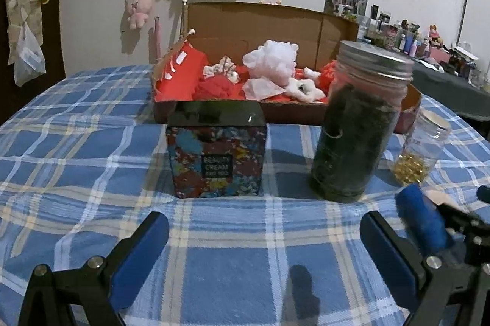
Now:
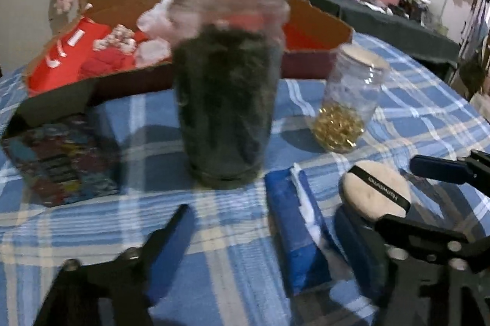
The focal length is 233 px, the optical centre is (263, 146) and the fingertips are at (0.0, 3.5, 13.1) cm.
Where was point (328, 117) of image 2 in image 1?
[406, 161]
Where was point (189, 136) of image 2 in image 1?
[332, 160]
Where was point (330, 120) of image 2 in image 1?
[407, 163]
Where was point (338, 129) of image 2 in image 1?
[413, 170]
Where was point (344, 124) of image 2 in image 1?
[417, 168]
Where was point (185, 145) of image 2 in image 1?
[313, 168]
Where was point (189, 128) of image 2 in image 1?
[335, 154]
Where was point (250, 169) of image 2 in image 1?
[361, 190]
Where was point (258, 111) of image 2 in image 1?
[380, 150]
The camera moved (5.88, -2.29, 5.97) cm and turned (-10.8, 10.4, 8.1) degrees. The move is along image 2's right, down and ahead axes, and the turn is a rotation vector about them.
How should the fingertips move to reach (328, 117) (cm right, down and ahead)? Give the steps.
Same point in image 1: (406, 161)
Lens distortion: too large to triangulate
Depth: about 17.3 cm
Right of the camera: about 5.0 cm
Down from the camera: about -2.3 cm
Offset = (right, down, depth) - fingertips = (5.0, -2.3, 17.3) - (0.0, 3.5, 13.1) = (5.0, -5.8, 4.2) cm
Between the fingers? no
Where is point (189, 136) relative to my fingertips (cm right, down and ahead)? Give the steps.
Same point in image 1: (332, 160)
Lens distortion: small
With the camera's turn undone = (332, 160) rotated by (10.8, -10.4, -8.1) degrees = (287, 110)
Parallax in x = 287 - 189 = 98 px
Pixels from centre = 287 - 263 = 24 px
Depth = (focal length * move right - pixels from centre * move ahead) / parallax = (233 * 5.88 - 24 * 5.97) / 98 = (1370.04 - 143.28) / 98 = 1226.76 / 98 = 12.5 cm
Right of the camera = (x - centre x) * depth / focal length = (189 - 263) * 12.5 / 233 = -4.0 cm
Down from the camera = (y - centre y) * depth / focal length = (136 - 146) * 12.5 / 233 = -0.5 cm
Offset = (right, down, depth) - fingertips = (-4.0, -0.5, 12.5) - (0.0, 3.5, 13.1) = (-4.0, -4.0, -0.6) cm
Between the fingers? no
